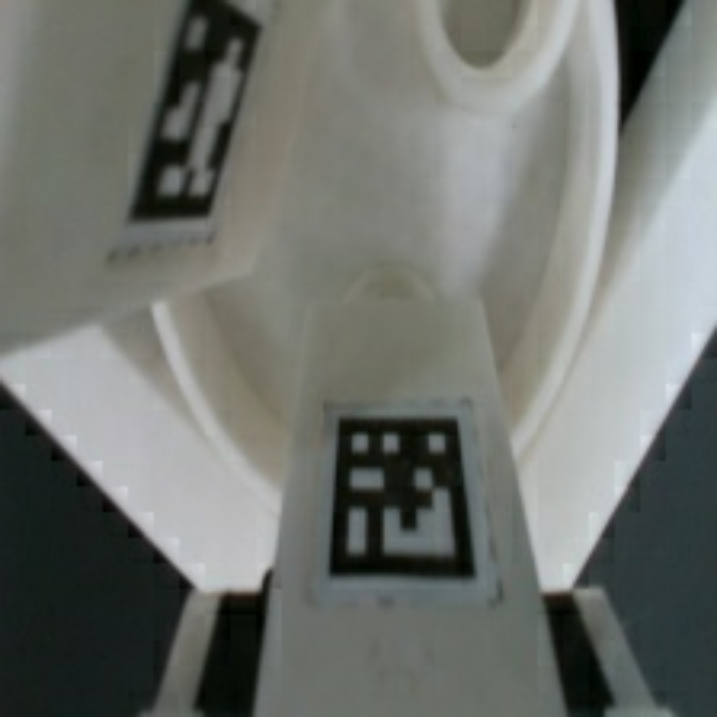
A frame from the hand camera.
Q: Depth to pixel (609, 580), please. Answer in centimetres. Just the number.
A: 15.2
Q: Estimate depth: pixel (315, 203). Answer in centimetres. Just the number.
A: 12.8
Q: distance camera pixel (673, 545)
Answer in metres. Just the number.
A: 0.150
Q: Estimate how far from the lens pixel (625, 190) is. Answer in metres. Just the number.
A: 0.114
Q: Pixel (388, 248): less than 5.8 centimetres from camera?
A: No.
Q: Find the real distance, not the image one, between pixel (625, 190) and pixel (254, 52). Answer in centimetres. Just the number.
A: 8.3
